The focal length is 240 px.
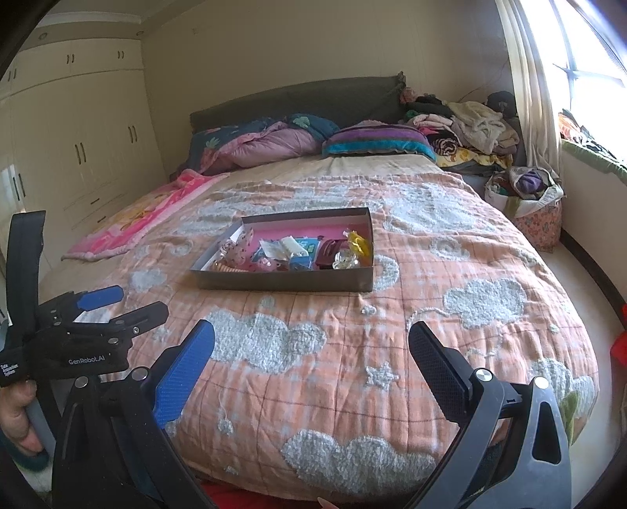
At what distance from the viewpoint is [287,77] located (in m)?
1.88

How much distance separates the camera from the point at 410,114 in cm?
147.7

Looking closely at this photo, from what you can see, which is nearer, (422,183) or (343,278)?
(343,278)

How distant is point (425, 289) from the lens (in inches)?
12.20

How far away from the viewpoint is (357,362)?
0.24m

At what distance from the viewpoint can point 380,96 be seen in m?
1.71

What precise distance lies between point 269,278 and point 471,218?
0.45 metres

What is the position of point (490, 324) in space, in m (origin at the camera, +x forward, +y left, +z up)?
(0.236, -0.228, -0.086)

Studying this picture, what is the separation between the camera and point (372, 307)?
304 mm

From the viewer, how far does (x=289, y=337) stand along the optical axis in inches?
11.46

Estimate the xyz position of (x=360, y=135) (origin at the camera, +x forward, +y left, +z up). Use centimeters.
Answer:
(119.1, -27.0, 66.9)

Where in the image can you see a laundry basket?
[528,204]

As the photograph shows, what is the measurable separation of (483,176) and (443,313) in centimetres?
161.4

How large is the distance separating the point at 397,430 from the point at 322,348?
13.0cm

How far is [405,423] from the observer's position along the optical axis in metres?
0.18

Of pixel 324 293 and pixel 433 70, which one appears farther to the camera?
pixel 433 70

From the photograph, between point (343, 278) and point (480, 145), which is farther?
point (480, 145)

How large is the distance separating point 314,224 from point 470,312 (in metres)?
0.37
